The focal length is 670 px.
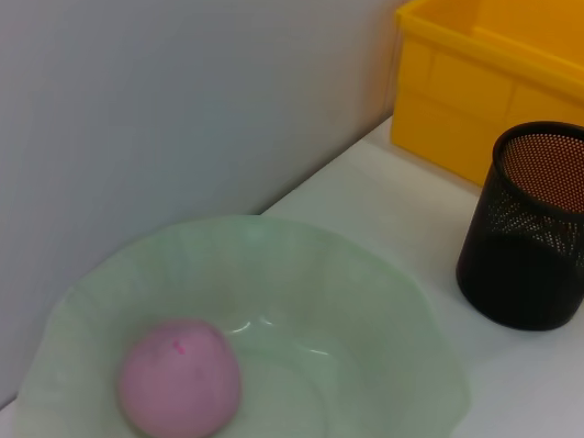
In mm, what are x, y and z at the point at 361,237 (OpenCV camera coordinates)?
(50, 13, 480)

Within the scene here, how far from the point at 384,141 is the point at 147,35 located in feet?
0.910

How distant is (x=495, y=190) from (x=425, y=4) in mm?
174

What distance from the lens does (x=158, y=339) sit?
0.351 m

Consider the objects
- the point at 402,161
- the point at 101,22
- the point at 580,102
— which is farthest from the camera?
the point at 402,161

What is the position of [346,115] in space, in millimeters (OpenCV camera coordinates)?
(43, -82, 535)

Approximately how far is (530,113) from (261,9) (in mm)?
194

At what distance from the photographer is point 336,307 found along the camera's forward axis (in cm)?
39.6

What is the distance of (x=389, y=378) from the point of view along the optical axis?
0.368m

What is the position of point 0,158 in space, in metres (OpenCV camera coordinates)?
(-0.131, -0.027, 0.297)

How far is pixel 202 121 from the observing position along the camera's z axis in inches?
15.61

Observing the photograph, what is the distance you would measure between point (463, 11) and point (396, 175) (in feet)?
0.471

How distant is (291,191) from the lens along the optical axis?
514 millimetres

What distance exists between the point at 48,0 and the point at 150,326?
0.188 metres

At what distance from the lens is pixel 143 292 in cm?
38.4

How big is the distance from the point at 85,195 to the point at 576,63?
1.316ft

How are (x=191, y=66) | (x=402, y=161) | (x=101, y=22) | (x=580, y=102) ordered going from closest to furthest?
(x=101, y=22) < (x=191, y=66) < (x=580, y=102) < (x=402, y=161)

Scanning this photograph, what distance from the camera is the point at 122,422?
357 mm

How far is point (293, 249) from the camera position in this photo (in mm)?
401

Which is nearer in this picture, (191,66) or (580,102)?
(191,66)

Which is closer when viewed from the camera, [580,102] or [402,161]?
[580,102]

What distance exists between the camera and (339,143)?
0.549 m

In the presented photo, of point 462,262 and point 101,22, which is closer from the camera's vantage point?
point 101,22
